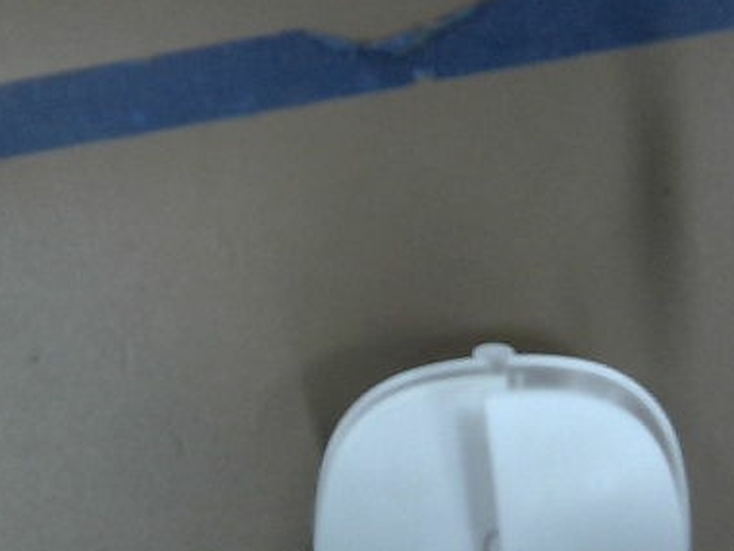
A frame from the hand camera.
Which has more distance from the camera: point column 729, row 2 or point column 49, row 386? point column 49, row 386
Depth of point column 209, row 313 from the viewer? approximately 13.9 cm
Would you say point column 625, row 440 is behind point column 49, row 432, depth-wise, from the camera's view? no
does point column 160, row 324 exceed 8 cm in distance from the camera yes
